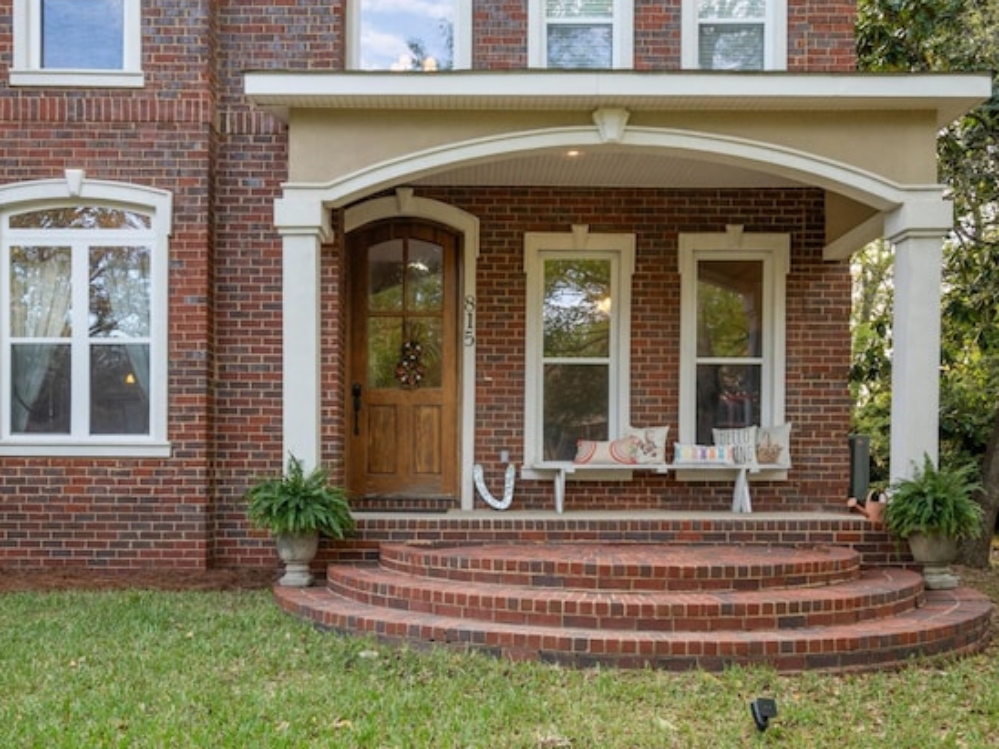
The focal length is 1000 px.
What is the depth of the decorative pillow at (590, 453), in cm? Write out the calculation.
Opposite edges: (573, 459), (611, 459)
Physical size ≈ 32.9 cm
Apparent size = 611 - 573 = 38 px
Depth = focal length × physical size / apparent size = 1000 × 32.9 / 38 = 865.8 cm
